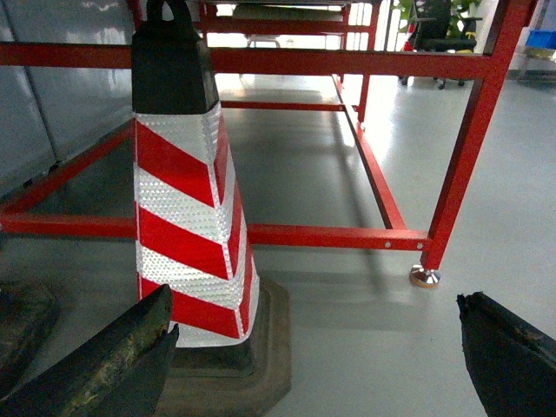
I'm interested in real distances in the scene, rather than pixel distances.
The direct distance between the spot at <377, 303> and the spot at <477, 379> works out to 783mm.
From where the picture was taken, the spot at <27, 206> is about 994mm away.
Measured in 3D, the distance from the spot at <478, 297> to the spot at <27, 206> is 1200mm.
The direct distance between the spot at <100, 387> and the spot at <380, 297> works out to 851mm.
